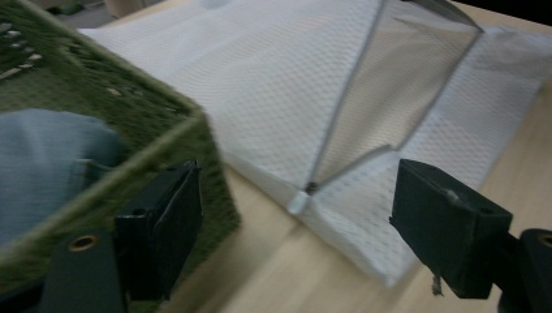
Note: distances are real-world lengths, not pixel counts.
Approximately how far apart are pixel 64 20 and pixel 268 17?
2327mm

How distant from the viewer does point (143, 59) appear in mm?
372

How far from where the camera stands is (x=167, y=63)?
1.197 feet

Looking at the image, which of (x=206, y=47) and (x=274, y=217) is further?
(x=206, y=47)

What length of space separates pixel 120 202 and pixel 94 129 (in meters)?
0.136

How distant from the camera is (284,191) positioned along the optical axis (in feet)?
0.760

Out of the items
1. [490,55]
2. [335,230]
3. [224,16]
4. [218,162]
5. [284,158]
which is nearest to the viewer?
[218,162]

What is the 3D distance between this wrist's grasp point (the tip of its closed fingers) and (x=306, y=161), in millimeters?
150

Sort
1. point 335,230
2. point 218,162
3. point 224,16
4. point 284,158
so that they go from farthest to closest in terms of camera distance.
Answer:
point 224,16 → point 284,158 → point 335,230 → point 218,162

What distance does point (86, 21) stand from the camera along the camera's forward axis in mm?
2009

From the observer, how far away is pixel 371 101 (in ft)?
1.018

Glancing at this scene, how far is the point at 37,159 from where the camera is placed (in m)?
0.196

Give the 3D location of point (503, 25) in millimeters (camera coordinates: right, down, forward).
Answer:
(328, -187, 401)

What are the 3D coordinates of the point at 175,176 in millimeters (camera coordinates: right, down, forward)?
(-31, 6, 87)

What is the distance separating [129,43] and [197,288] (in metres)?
0.357

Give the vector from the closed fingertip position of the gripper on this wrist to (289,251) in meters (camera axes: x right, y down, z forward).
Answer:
(0.000, 0.064, 0.098)

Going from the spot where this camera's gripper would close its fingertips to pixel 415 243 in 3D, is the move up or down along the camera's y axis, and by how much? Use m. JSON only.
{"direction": "down", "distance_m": 0.020}

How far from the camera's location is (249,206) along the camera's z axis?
235mm

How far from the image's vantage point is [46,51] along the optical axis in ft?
0.974

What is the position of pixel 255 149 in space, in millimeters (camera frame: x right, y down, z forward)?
(-18, -6, 270)

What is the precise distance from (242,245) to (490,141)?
0.835 ft

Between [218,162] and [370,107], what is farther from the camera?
[370,107]

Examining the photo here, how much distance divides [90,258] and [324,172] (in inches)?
8.34

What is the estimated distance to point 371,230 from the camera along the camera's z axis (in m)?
0.212

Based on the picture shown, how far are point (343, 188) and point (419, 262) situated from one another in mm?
78

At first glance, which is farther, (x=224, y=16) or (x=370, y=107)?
(x=224, y=16)

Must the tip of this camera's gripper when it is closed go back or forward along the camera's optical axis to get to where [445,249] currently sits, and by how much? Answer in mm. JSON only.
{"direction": "back", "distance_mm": 39}
